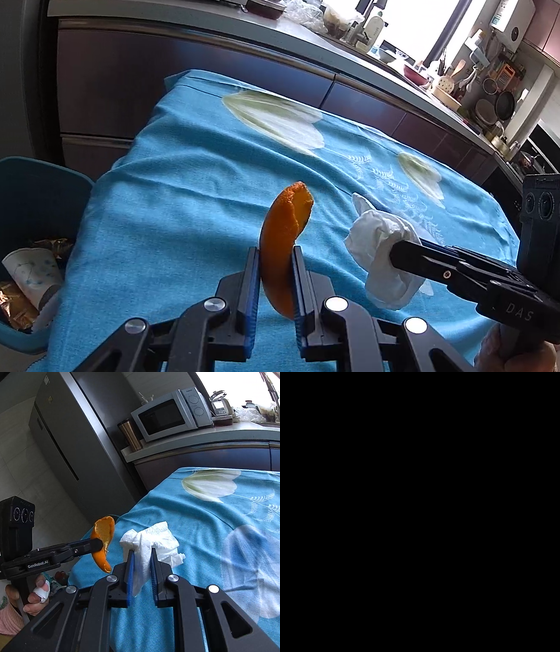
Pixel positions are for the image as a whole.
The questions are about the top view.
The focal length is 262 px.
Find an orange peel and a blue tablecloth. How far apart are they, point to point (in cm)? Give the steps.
Orange peel: at (282, 236), depth ≈ 11.5 cm
Blue tablecloth: at (184, 211), depth ≈ 19.3 cm
Offset in the image plane ≈ 7.2 cm
Depth offset = 19.3 - 11.5 = 7.8 cm
Total distance = √(offset in the image plane² + depth offset²) = √(7.2² + 7.8²) = 10.6 cm
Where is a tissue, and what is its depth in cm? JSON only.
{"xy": [380, 254], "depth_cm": 15.0}
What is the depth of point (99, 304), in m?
0.120
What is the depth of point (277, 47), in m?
0.554
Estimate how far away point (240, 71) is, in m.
0.575
